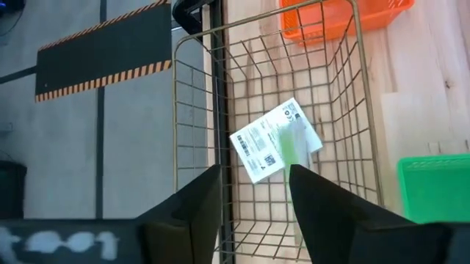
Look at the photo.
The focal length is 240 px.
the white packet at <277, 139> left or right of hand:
Right
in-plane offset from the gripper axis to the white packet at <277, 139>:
Right 4.8 cm, then down 7.1 cm
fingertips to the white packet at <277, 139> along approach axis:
22.7 cm
